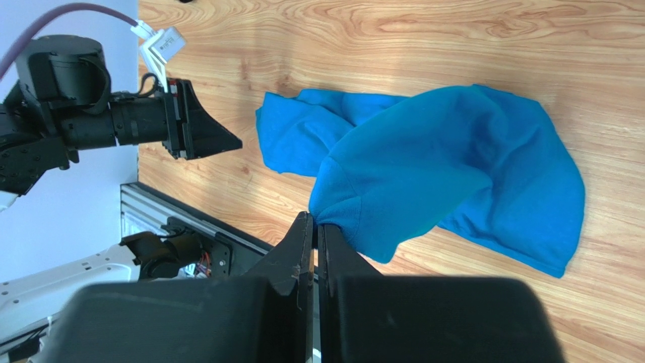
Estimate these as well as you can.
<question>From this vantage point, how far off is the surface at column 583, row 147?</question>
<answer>Its depth is about 31.9 centimeters.</answer>
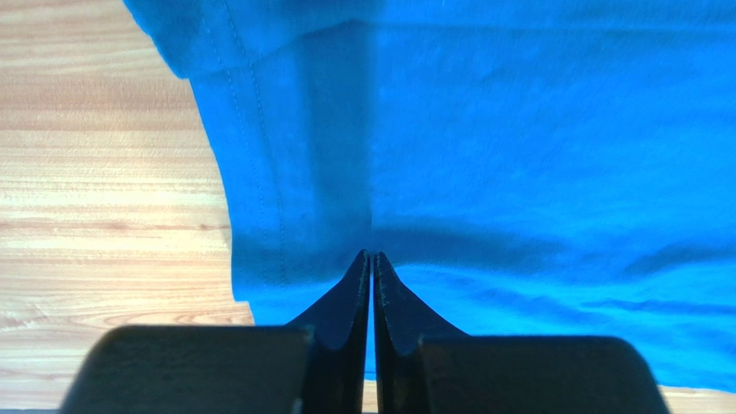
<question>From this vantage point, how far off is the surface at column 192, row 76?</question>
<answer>Its depth is about 11.0 centimeters.</answer>
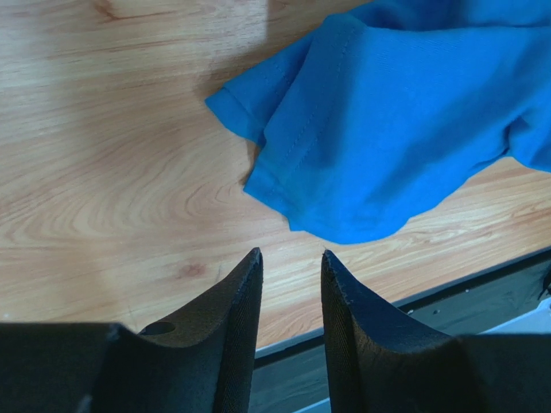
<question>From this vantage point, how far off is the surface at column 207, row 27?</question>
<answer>Its depth is about 14.5 centimeters.</answer>
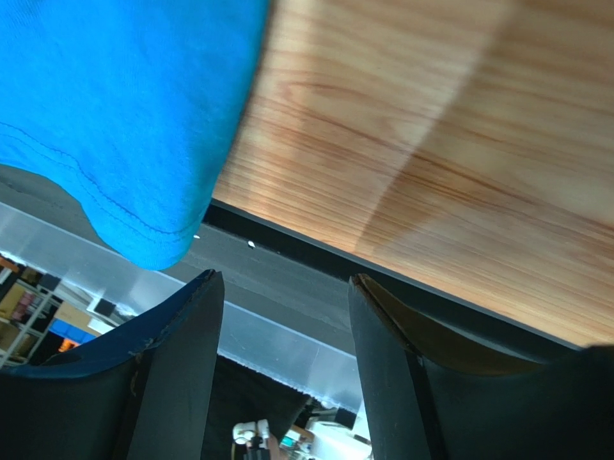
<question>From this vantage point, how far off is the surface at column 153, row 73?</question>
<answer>Its depth is about 9.8 centimeters.</answer>
